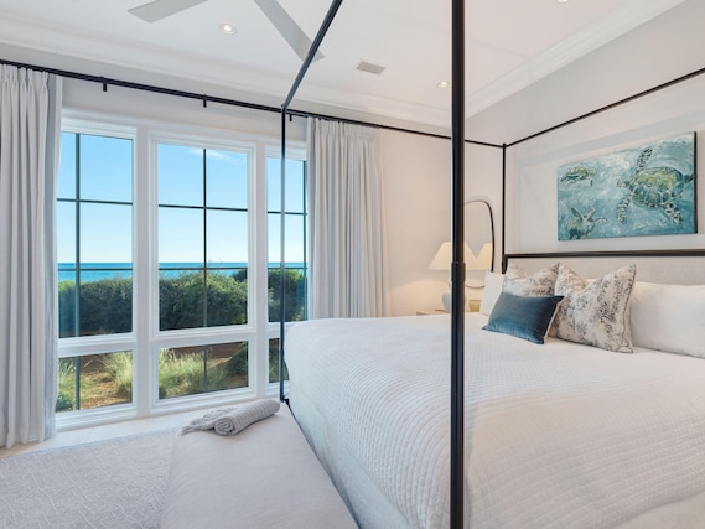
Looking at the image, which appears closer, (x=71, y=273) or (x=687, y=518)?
(x=687, y=518)

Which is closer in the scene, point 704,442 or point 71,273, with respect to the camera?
point 704,442

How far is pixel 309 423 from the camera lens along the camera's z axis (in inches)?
70.1

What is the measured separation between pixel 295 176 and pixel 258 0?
1.43 m

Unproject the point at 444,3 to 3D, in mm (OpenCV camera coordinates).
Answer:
(544, -1541, 2198)

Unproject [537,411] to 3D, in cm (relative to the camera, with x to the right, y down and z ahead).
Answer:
(48, 38, 95)

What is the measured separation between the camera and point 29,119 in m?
2.48

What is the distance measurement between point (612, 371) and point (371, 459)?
931 millimetres

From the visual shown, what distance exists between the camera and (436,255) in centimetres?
343

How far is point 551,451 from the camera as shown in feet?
2.83

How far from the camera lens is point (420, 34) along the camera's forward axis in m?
2.52

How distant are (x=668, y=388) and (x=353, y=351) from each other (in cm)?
109

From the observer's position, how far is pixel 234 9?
232cm

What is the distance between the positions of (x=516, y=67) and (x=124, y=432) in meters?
3.94

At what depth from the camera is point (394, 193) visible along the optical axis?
3.63 m

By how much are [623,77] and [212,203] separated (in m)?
3.10

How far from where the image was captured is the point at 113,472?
2133mm

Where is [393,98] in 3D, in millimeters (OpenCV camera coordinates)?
(389, -1557, 3519)

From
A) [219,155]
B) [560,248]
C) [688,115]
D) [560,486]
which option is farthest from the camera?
[219,155]

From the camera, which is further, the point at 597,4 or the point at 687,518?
the point at 597,4

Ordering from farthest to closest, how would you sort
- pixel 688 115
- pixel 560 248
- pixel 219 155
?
1. pixel 219 155
2. pixel 560 248
3. pixel 688 115

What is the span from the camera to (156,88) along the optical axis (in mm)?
2701

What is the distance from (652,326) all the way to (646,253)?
21.9 inches
